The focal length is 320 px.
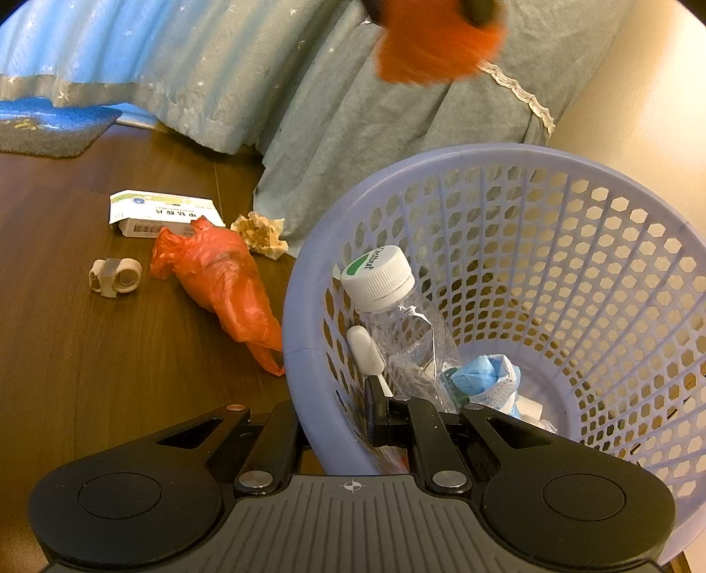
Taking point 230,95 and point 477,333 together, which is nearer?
point 477,333

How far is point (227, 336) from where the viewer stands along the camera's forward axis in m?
0.27

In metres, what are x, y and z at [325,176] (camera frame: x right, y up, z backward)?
(-0.036, 0.166, -0.409)

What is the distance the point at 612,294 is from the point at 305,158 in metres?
0.42

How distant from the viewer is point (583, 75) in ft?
1.00

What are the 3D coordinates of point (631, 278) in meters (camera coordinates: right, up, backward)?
(0.203, 0.019, -0.177)

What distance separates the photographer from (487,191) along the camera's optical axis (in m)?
0.20

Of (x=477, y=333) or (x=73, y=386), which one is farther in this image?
(x=477, y=333)

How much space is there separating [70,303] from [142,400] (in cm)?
10.8

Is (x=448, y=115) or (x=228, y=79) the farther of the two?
(x=228, y=79)

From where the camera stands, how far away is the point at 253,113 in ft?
1.83

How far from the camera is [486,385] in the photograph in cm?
16.5

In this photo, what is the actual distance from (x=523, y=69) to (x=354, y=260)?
0.41 m

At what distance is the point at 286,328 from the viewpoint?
0.358 ft

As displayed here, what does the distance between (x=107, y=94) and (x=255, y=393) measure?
0.72 m

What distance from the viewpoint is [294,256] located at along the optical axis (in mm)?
445

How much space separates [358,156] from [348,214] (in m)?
0.30

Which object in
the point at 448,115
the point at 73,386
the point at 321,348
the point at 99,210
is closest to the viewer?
the point at 321,348

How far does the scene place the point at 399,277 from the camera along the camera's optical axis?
142 millimetres

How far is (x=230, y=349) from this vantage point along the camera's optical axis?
0.861 ft

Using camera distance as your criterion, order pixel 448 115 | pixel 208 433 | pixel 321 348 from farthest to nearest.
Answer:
1. pixel 448 115
2. pixel 321 348
3. pixel 208 433

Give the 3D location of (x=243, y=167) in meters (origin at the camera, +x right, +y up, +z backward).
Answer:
(-0.234, 0.293, -0.639)
